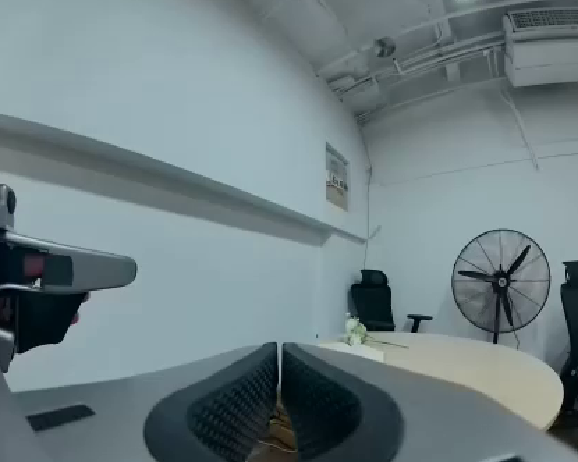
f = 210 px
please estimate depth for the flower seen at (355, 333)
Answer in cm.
92 centimetres
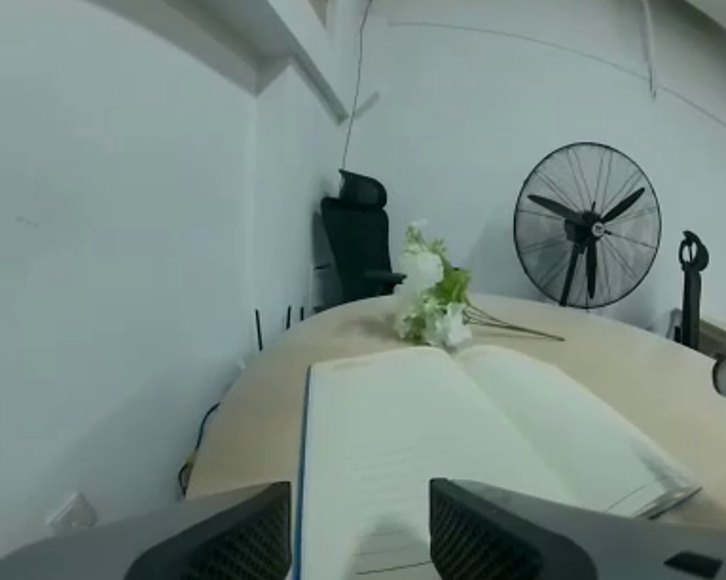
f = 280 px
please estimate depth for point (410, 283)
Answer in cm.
35 centimetres
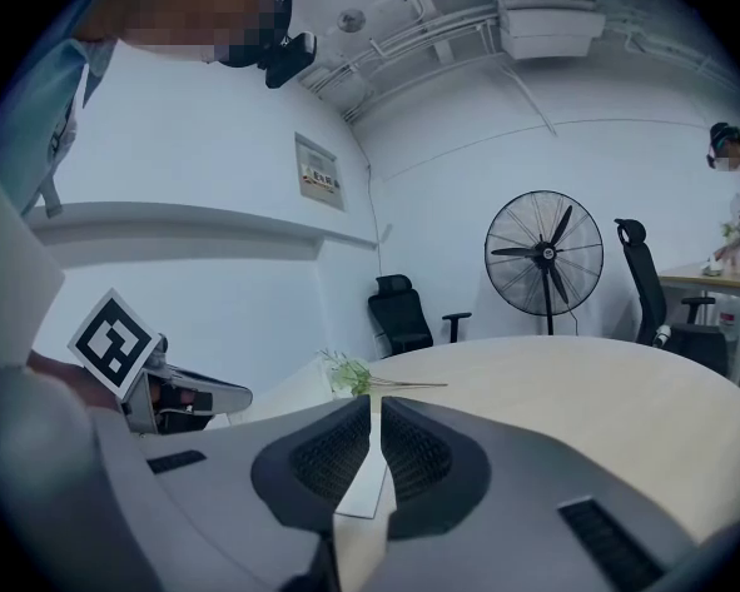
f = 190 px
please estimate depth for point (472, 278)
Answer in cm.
149 centimetres
